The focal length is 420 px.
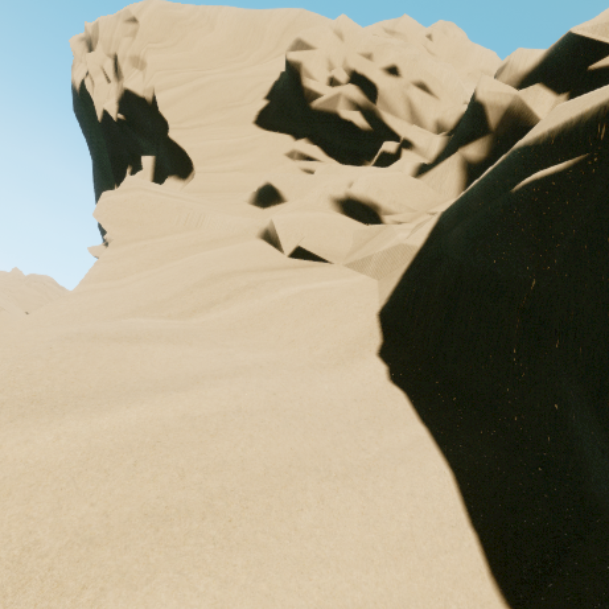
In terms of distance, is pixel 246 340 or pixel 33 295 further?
pixel 33 295

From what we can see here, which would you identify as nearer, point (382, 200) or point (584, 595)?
point (584, 595)

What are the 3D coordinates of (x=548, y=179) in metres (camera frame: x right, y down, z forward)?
(1.16, -0.59, 2.16)

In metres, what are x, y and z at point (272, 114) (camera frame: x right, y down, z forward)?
(-1.00, -5.60, 13.03)

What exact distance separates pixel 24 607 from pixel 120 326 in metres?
1.91

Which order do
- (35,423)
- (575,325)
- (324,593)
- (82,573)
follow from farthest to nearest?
1. (575,325)
2. (35,423)
3. (324,593)
4. (82,573)

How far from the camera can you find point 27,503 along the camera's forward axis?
4.20 ft

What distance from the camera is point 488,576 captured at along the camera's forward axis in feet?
5.25

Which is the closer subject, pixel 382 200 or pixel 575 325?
pixel 575 325

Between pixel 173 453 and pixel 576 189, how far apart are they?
216cm

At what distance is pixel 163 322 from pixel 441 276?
2.02 meters

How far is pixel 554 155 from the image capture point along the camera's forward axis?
233cm

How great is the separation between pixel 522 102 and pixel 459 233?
3586 millimetres

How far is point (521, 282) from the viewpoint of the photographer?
8.20 feet

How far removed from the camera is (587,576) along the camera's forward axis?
5.08 ft

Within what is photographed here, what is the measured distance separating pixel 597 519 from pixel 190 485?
1707mm

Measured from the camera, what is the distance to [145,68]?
16.8m

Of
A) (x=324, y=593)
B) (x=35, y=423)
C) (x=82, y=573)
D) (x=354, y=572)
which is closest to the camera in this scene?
(x=82, y=573)

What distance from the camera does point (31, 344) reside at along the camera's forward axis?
248 cm

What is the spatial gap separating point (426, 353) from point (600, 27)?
503 cm

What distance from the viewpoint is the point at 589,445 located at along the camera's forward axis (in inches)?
76.0

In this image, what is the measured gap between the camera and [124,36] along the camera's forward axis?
19.0m

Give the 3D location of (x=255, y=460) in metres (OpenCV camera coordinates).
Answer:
(-0.21, 0.67, 1.74)
